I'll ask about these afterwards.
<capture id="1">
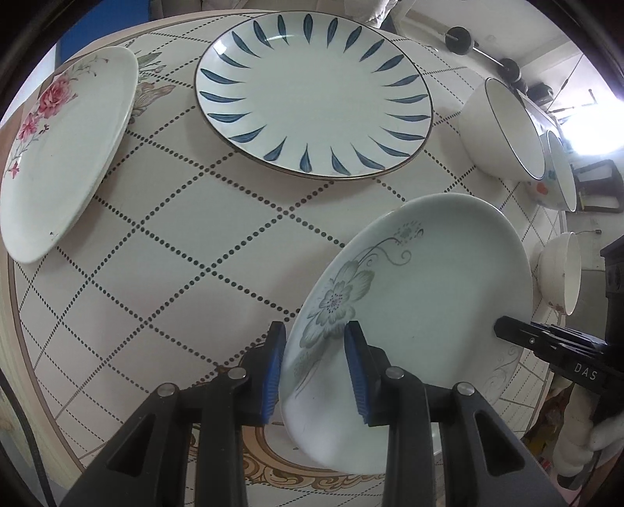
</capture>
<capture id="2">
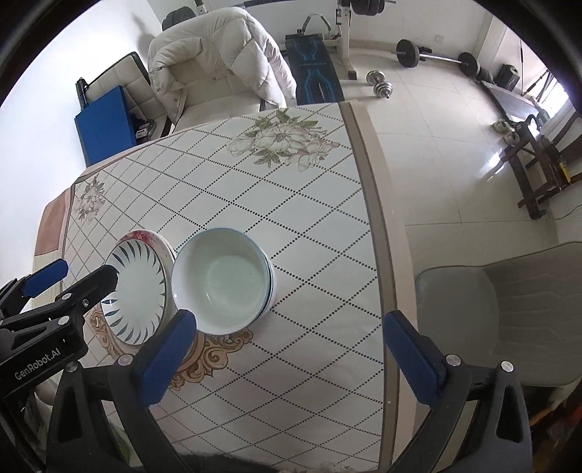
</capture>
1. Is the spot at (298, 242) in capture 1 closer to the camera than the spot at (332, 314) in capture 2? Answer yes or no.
Yes
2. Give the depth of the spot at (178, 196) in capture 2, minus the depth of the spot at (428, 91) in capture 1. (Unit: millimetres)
225
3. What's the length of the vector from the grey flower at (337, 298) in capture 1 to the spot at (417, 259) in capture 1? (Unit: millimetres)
55
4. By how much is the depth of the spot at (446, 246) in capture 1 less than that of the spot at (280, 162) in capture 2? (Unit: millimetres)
221
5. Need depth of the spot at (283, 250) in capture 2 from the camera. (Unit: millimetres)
318
